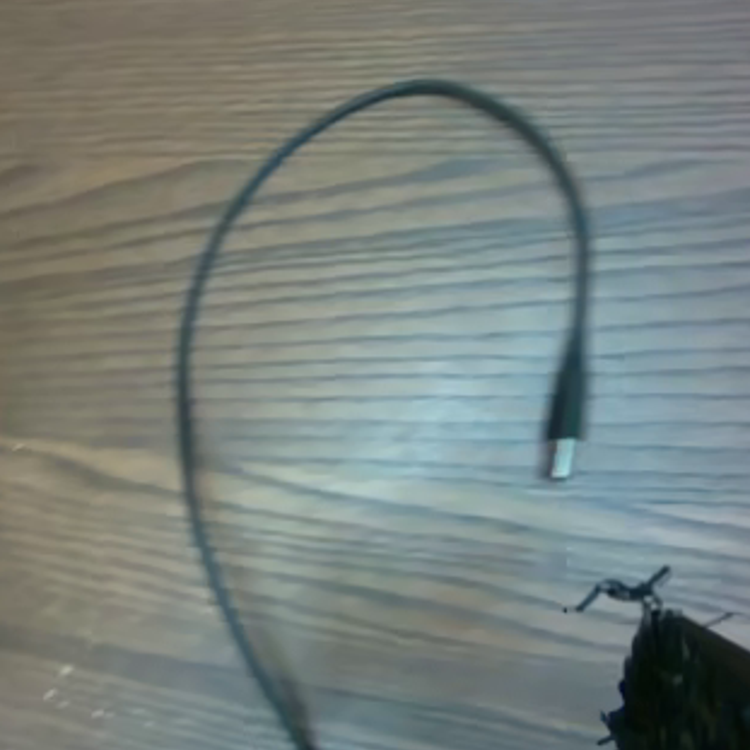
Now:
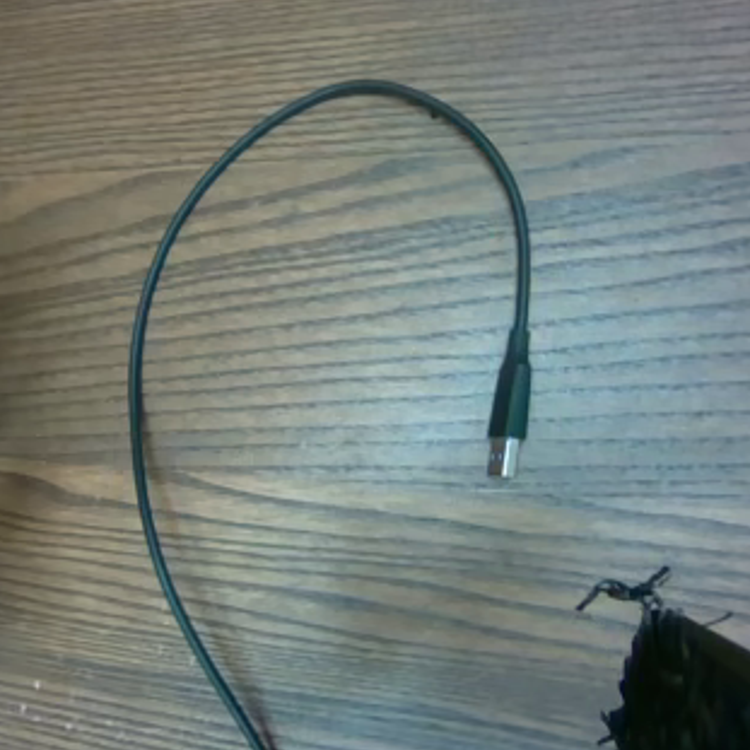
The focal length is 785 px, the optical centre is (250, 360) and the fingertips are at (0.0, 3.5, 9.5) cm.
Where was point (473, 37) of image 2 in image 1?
[541, 44]
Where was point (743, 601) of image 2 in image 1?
out of view
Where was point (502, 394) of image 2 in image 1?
[558, 397]
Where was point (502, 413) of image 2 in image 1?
[558, 416]
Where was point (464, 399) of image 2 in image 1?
[517, 399]
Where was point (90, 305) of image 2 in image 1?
[136, 289]
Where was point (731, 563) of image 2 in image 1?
out of view
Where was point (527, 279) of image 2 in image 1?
[586, 284]
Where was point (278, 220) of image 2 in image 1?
[335, 214]
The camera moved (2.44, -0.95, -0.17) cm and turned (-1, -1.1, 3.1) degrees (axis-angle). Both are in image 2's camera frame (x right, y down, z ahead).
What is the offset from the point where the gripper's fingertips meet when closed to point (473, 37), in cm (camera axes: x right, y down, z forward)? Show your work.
Match in image 1: (541, 44)
Lens distortion: small
With the camera's turn undone = (541, 44) rotated by (1, 1.1, -3.1) degrees = (542, 10)
Shift in x = 542 - 473 = 69 px
Pixels from centre = 542 - 250 = 292 px
Depth = (focal length * move right - pixels from centre * move ahead) / shift = (785 * 2.44 - 292 * (-0.17)) / 69 = (1915.4 - (-49.64)) / 69 = 1965.04 / 69 = 28.5 cm
Right of the camera: about 8.2 cm
Down from the camera: about -11.9 cm
From the fingertips = (right, down, depth) - fingertips = (8.2, -11.9, 28.5) - (0.0, 3.5, 9.5) = (8.2, -15.4, 19.0) cm
Between the fingers? no
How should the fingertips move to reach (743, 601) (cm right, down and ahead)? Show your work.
Match in image 1: out of view, so can't triangulate
Depth by eye: about 23.4 cm
Right of the camera: about 14.9 cm
Down from the camera: about 7.3 cm
From the fingertips = (right, down, depth) - fingertips = (14.9, 7.3, 23.4) - (0.0, 3.5, 9.5) = (14.9, 3.8, 13.9) cm
Between the fingers? no
